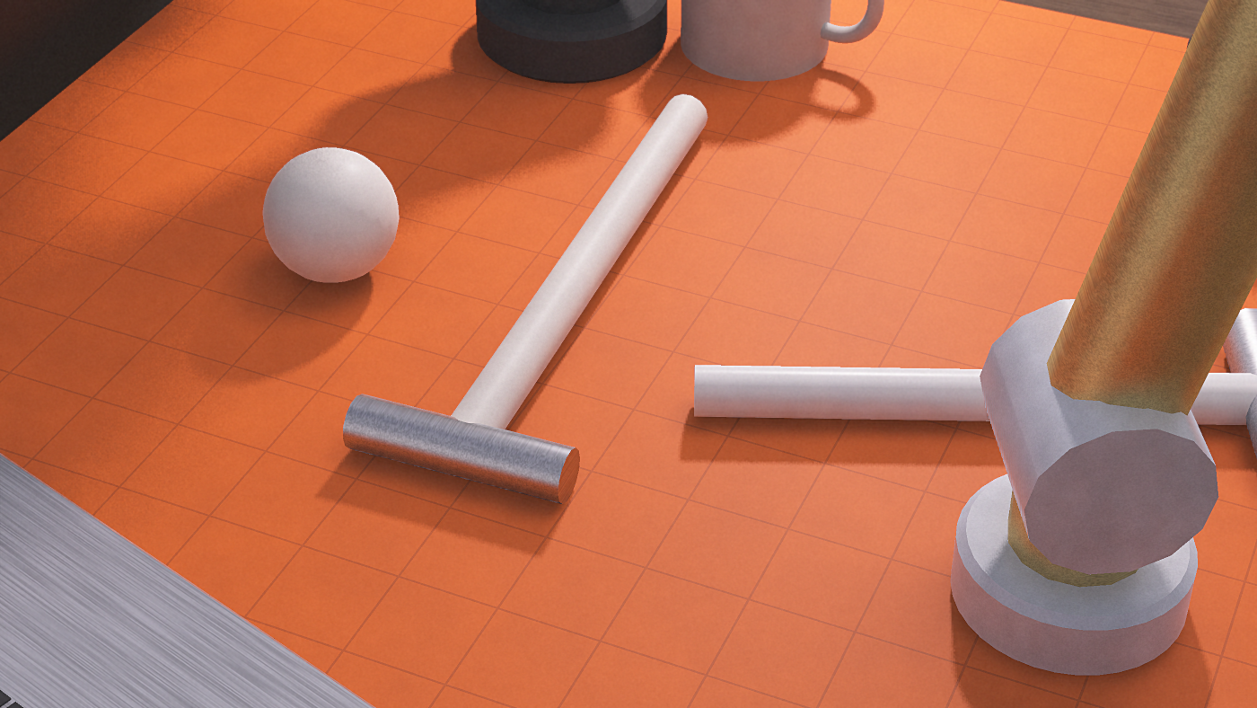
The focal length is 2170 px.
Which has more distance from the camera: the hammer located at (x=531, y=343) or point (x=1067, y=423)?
The hammer located at (x=531, y=343)

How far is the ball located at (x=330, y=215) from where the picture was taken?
109.5 cm

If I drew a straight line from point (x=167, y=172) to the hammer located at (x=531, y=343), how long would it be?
28.5 cm

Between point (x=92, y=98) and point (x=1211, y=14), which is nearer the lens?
Point (x=1211, y=14)

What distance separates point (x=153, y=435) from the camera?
104.7 cm

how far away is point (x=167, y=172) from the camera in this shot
122.5 cm

